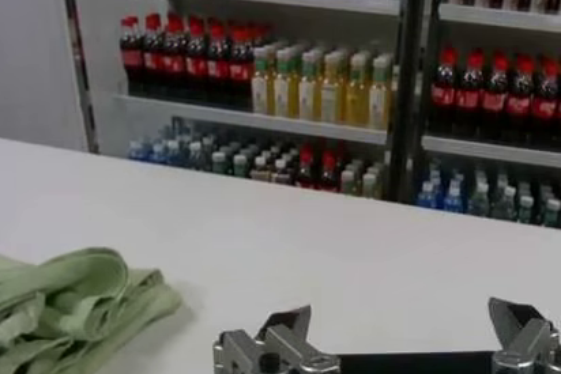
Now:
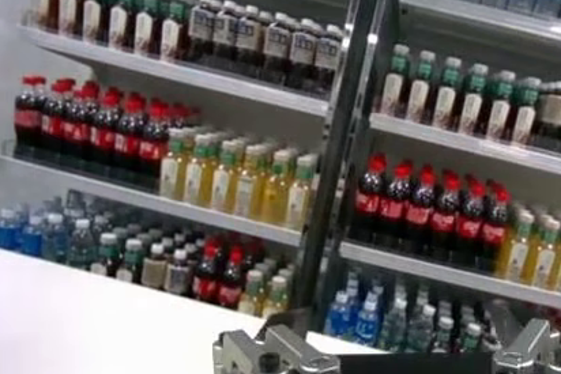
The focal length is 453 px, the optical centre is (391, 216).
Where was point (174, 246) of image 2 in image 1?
[274, 157]
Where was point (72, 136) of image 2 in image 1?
[172, 69]
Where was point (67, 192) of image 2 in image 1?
[172, 120]
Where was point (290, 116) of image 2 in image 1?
[357, 18]
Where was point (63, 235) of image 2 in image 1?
[182, 159]
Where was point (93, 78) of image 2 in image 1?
[171, 8]
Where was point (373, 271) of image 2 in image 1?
[454, 160]
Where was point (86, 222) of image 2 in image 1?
[198, 145]
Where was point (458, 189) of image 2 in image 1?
[531, 71]
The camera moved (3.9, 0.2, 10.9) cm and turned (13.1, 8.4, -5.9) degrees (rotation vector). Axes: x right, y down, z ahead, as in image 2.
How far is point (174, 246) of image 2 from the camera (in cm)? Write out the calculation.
Same point in image 1: (274, 157)
Lens distortion: small
With the camera's turn undone = (274, 157) rotated by (-13.1, -8.4, 5.9) degrees = (202, 245)
Parallax in x = 202 - 174 = 28 px
Pixels from centre = 202 - 391 = -189 px
Depth = (focal length * move right - pixels from centre * move ahead) / parallax = (453 * 3.9 - (-189) * 10.9) / 28 = (1766.7 - (-2060.1)) / 28 = 3826.8 / 28 = 136.7 cm
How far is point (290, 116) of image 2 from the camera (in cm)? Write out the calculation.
Same point in image 1: (357, 18)
Lens distortion: small
With the camera's turn undone = (357, 18) rotated by (-13.1, -8.4, 5.9) degrees = (308, 124)
Parallax in x = 308 - 290 = 18 px
Pixels from centre = 308 - 391 = -83 px
Depth = (focal length * move right - pixels from centre * move ahead) / parallax = (453 * 3.9 - (-83) * 10.9) / 18 = (1766.7 - (-904.7)) / 18 = 2671.4 / 18 = 148.4 cm
